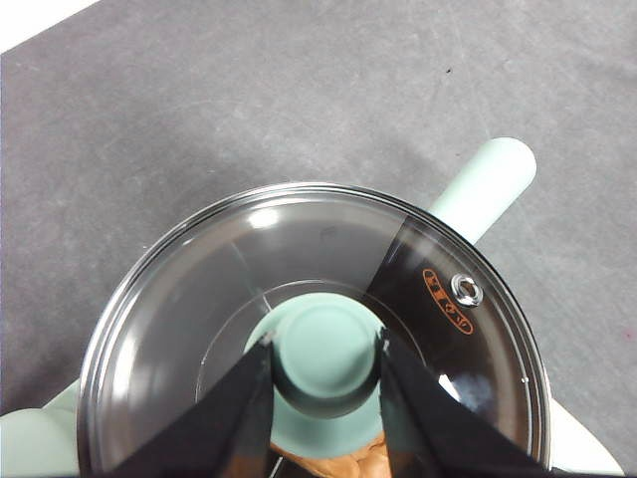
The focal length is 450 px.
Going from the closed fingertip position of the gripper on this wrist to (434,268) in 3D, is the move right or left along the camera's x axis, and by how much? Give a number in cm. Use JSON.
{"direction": "right", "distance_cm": 4.2}

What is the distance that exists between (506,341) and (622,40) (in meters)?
0.412

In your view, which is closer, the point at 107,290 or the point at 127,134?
the point at 107,290

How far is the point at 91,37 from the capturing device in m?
0.412

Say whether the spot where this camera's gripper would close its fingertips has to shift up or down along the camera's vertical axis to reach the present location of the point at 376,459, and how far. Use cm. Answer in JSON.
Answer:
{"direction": "down", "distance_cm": 4.7}

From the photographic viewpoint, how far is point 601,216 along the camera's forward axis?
35.4cm

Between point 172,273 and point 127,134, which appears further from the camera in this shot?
point 127,134

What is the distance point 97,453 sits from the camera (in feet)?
0.482

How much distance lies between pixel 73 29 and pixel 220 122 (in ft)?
0.579

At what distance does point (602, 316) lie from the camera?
32.2 centimetres

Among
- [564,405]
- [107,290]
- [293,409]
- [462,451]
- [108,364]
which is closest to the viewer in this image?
[462,451]

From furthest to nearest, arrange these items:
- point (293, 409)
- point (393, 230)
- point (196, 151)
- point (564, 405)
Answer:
point (196, 151) > point (564, 405) > point (393, 230) > point (293, 409)

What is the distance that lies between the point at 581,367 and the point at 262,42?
0.370 m

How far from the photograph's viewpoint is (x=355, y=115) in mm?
387

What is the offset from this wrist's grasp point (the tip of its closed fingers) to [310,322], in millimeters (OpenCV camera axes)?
(-5, -9, -8)

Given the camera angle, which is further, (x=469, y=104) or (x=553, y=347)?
(x=469, y=104)

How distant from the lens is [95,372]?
15.6cm

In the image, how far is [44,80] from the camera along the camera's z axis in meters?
0.391

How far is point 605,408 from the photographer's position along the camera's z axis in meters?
0.296

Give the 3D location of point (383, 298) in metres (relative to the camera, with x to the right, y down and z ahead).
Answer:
(0.025, 0.025, 0.193)

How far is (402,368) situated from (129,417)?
0.112 m

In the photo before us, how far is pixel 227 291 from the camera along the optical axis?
194 millimetres

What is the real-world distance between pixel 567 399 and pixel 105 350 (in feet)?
0.925

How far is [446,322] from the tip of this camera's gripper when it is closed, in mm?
71

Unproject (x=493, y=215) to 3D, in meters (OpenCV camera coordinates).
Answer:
(0.083, -0.012, 0.224)

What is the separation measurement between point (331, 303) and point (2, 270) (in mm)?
310

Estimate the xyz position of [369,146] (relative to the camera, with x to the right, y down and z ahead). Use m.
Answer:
(0.036, -0.077, 0.374)
